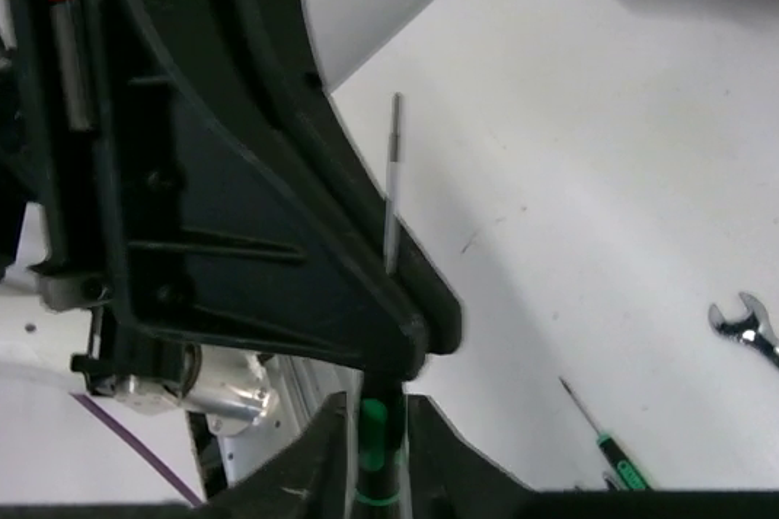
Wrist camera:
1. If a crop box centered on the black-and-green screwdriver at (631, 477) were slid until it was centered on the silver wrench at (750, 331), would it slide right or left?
right
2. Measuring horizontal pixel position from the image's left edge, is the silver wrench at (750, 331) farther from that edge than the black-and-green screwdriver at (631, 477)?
yes
